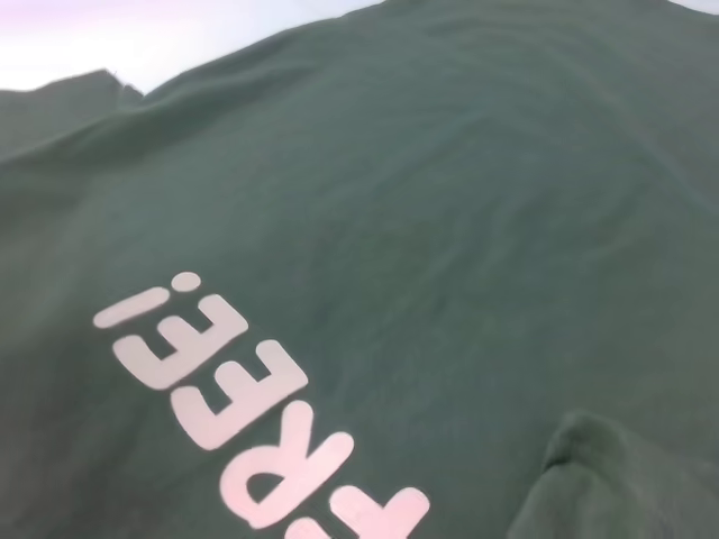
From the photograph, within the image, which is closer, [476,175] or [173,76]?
[476,175]

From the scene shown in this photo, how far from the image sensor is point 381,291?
335mm

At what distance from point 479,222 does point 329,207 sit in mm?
84

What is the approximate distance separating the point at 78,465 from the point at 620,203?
0.999 ft

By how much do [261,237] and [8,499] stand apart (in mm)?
170

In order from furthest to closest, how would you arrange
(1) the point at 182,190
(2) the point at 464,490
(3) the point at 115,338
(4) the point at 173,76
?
1. (4) the point at 173,76
2. (1) the point at 182,190
3. (3) the point at 115,338
4. (2) the point at 464,490

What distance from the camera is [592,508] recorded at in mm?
250

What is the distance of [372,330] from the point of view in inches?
12.46

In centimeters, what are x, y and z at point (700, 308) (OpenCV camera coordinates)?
(15.9, 1.7, 32.7)

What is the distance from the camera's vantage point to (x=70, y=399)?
0.958ft

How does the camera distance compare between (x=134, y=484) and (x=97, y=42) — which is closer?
(x=134, y=484)

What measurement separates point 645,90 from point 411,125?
0.565 ft

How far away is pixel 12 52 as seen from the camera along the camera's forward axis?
52.3cm

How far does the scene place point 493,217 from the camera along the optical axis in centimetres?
37.8

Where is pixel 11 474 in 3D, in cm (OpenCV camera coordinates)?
(-13.7, 7.9, 26.6)

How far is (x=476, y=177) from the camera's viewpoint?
0.405 m

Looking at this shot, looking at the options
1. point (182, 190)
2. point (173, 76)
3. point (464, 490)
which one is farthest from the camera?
point (173, 76)

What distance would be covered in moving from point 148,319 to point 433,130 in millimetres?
220

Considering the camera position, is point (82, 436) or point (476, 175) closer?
point (82, 436)

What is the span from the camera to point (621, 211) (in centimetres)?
38.2

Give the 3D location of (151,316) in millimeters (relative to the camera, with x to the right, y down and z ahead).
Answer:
(-103, 21, 326)

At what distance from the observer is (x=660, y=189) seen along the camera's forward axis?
39.7 cm

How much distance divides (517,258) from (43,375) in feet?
0.760
